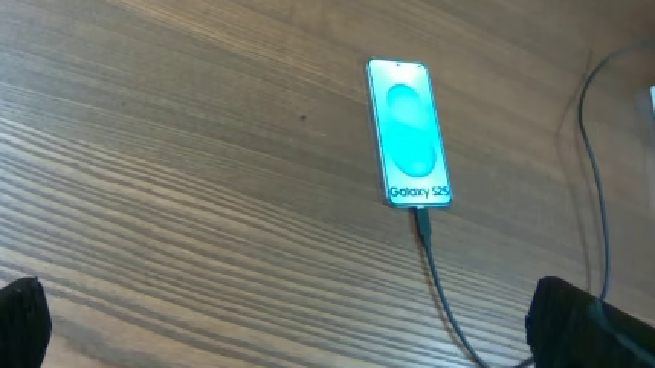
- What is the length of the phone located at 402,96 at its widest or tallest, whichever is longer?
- 14.5 centimetres
